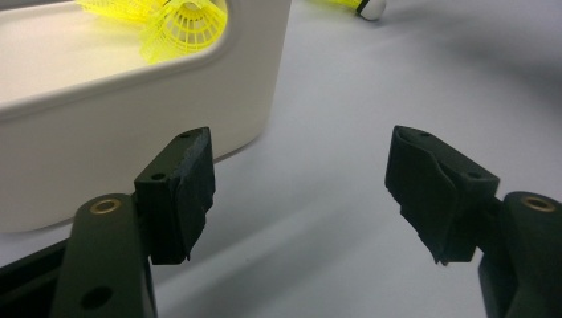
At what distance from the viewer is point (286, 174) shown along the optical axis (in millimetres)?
182

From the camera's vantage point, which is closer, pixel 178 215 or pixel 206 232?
pixel 178 215

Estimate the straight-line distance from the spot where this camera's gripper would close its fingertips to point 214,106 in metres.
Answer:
0.048

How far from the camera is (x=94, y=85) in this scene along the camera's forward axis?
3.65 inches

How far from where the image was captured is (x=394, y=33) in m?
0.298

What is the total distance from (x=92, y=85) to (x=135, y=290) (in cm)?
7.2

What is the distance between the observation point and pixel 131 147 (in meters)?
0.125

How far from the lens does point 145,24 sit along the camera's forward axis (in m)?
0.239

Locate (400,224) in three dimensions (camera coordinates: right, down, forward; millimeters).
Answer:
(72, 39, 172)

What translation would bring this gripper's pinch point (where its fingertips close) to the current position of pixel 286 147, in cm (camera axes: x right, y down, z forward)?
(-0.1, -0.3, 8.7)

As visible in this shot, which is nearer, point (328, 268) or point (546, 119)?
point (328, 268)

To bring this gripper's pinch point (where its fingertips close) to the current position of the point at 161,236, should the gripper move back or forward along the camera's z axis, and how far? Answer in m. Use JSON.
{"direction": "back", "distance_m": 0.031}

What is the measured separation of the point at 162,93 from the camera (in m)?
0.110

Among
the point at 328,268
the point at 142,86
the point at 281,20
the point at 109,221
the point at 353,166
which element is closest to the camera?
the point at 109,221

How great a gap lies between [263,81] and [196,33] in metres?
0.116

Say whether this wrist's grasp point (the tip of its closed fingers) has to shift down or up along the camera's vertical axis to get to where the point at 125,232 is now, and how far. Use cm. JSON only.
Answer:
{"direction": "down", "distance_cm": 2.1}

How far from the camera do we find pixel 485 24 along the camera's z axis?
1.100ft

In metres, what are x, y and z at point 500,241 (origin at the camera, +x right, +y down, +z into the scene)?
(0.051, 0.019, 0.067)

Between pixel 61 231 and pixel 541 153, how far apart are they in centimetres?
32.6

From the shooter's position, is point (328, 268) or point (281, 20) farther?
point (328, 268)

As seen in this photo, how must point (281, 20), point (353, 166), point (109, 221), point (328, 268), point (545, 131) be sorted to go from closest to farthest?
point (109, 221)
point (281, 20)
point (328, 268)
point (353, 166)
point (545, 131)

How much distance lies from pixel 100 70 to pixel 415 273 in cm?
24.9

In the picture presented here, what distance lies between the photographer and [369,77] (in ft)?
0.821

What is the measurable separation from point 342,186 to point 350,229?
0.095 ft

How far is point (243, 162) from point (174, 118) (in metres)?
0.066

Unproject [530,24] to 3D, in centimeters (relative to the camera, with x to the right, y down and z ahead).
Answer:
(30.5, -16.5, 35.0)

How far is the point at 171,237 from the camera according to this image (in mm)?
76
